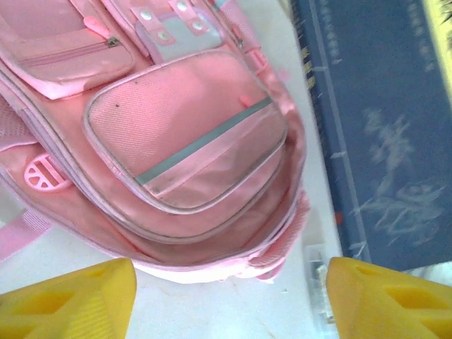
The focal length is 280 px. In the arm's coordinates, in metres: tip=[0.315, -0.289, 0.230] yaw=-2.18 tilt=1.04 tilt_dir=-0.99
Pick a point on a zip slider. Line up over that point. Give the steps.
Zip slider: at (92, 22)
Where the gripper would land: (133, 288)
Error right in the image: about -0.075 m
Error up in the image: about 0.253 m
Image right, in the arm's axes = (cos(yaw), sin(yaw)) = (cos(-2.18), sin(-2.18)) = (-0.572, -0.820)
Image up, in the arm's axes = (-sin(yaw), cos(yaw)) = (0.820, -0.572)
Move = error right * image right + error up * image up = -0.075 * (-0.572, -0.820) + 0.253 * (0.820, -0.572) = (0.250, -0.083) m
Target = tip + move = (0.315, -0.289) + (0.250, -0.083) = (0.565, -0.372) m
Length of the move = sqrt(0.250^2 + (-0.083)^2) = 0.263 m
Lined up to begin with (within 0.02 m)? 0.263 >= 0.02, so no
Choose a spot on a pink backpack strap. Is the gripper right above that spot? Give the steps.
Pink backpack strap: at (24, 229)
Where the gripper would land: (133, 288)
Error right in the image: about -0.080 m
Error up in the image: about 0.047 m
Image right, in the arm's axes = (cos(yaw), sin(yaw)) = (cos(-2.18), sin(-2.18)) = (-0.572, -0.820)
Image up, in the arm's axes = (-sin(yaw), cos(yaw)) = (0.820, -0.572)
Move = error right * image right + error up * image up = -0.080 * (-0.572, -0.820) + 0.047 * (0.820, -0.572) = (0.084, 0.039) m
Target = tip + move = (0.315, -0.289) + (0.084, 0.039) = (0.399, -0.250) m
Length of the move = sqrt(0.084^2 + 0.039^2) = 0.093 m
Lined up (within 0.02 m)? 0.093 >= 0.02, so no
